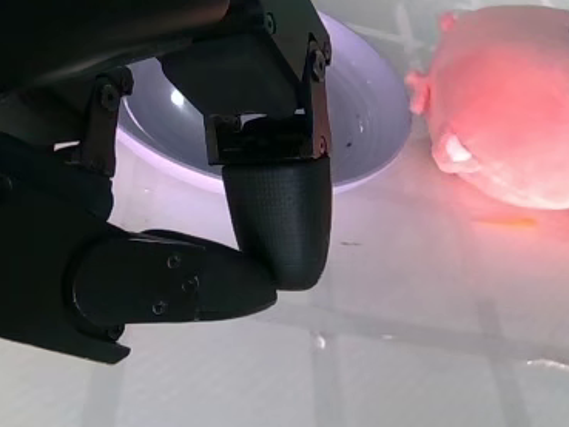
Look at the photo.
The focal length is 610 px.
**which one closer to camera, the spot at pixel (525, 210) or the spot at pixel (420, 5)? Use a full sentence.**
From the camera's viewpoint, the closer of the spot at pixel (525, 210) and the spot at pixel (420, 5) is the spot at pixel (525, 210).

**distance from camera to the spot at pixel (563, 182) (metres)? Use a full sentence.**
The camera depth at the spot at pixel (563, 182) is 0.330m.

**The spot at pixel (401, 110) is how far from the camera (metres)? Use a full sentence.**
The depth of the spot at pixel (401, 110) is 0.355m.

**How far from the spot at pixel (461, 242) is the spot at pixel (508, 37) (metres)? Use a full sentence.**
The spot at pixel (508, 37) and the spot at pixel (461, 242) are 0.114m apart.

